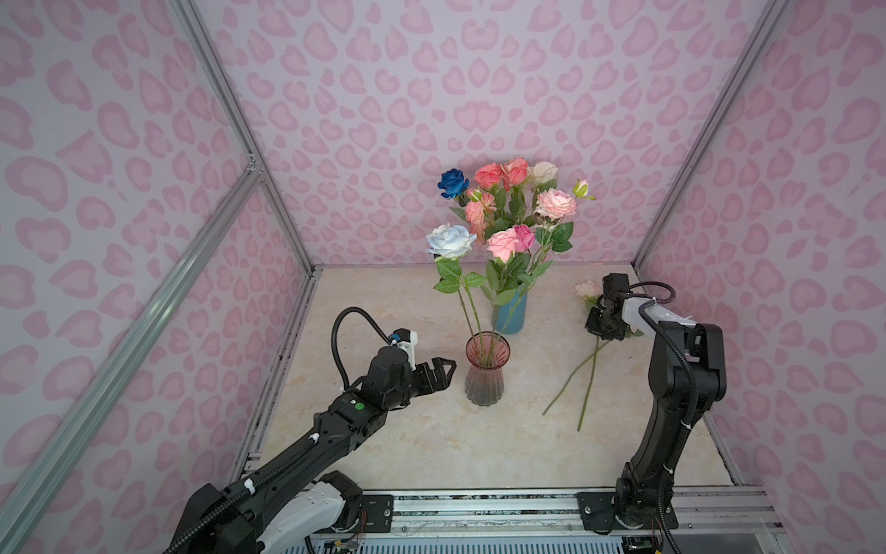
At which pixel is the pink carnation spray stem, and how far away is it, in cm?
(476, 210), 76.3 cm
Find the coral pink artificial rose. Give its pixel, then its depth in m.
(487, 175), 0.814 m
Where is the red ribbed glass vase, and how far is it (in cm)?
(487, 352), 82.2 cm
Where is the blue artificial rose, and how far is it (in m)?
(454, 183), 0.793 m
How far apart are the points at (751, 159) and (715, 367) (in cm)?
56.9
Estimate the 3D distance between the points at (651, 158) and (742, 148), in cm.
20.3
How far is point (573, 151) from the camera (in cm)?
96.0
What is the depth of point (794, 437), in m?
0.71
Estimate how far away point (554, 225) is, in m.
0.67
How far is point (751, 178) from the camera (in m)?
0.80
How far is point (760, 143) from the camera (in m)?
0.78
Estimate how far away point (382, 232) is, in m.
1.16
